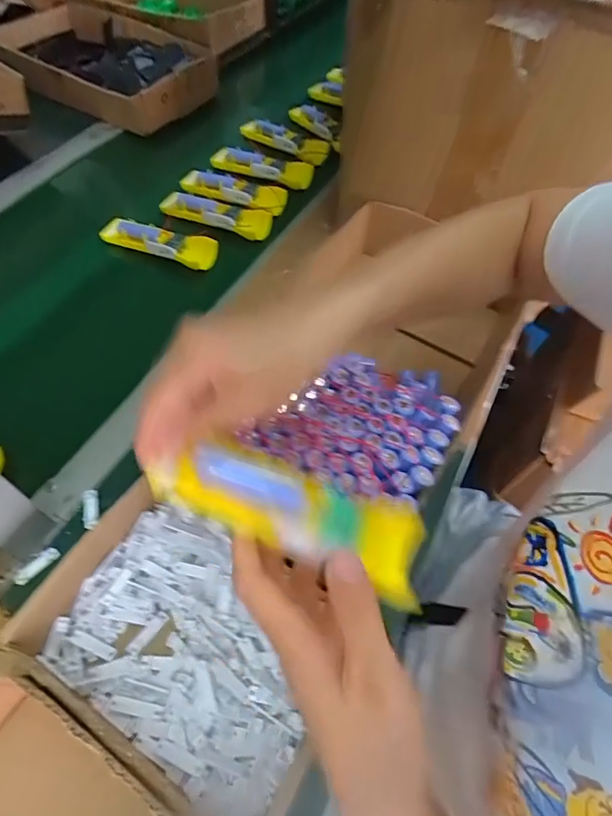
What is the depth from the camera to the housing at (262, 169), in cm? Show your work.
Edges: (214, 153), (312, 180)
Actual span parallel to the image plane: about 15.6 cm
Apparent span = sqrt((312 - 214)^2 + (180 - 153)^2) = 102 px
Focal length: about 460 px
Distance = focal length * actual span / apparent span = 460 * 15.6 / 102 = 70.4 cm
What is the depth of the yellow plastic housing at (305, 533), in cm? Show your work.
Edges: (145, 472), (416, 601)
Actual span parallel to the image plane: about 17.8 cm
Apparent span = sqrt((416 - 145)^2 + (601 - 472)^2) = 300 px
Distance = focal length * actual span / apparent span = 460 * 17.8 / 300 = 27.3 cm
